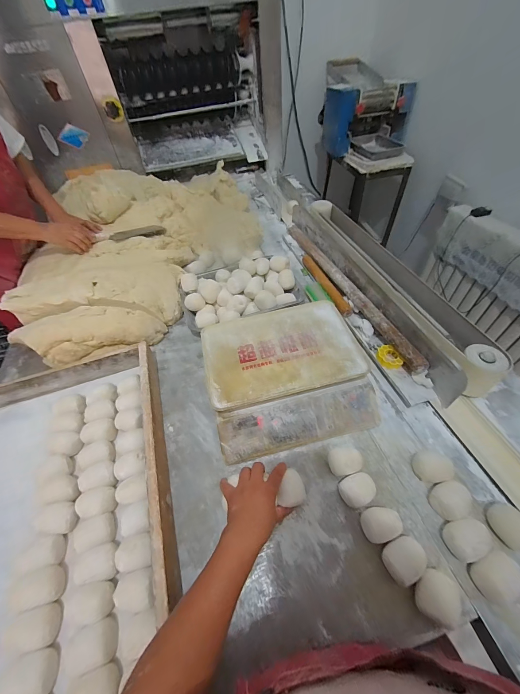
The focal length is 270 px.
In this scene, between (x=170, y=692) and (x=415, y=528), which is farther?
(x=415, y=528)

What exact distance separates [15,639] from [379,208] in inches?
87.35

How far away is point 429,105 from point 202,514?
1.936 metres

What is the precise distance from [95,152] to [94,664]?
171.2 cm

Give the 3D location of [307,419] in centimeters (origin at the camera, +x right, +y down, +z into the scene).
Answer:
(9.5, 14.5, 55.0)

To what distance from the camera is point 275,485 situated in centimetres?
46.4

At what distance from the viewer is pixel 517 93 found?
3.132ft

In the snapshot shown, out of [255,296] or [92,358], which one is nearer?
[92,358]

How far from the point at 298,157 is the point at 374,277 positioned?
1663 millimetres

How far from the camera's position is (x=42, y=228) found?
788mm

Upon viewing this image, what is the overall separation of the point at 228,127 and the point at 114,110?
0.620 m

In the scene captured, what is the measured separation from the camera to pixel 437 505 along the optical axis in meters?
0.465

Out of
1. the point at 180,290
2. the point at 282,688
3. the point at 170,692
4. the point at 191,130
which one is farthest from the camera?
the point at 191,130

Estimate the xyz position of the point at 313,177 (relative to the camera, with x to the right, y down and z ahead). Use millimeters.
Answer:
(402, -1281, 2064)

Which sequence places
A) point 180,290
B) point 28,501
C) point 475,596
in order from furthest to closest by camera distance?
point 180,290 > point 28,501 > point 475,596

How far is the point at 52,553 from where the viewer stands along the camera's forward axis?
455mm

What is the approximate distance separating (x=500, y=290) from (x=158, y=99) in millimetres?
1821

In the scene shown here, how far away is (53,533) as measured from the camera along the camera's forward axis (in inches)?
18.65

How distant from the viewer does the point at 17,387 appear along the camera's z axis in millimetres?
633

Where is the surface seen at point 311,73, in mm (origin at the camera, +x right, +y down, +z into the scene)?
(308, -1634, 1635)

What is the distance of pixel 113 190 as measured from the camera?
1021 mm

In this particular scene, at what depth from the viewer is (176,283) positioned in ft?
2.812

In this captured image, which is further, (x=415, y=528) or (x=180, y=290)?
(x=180, y=290)
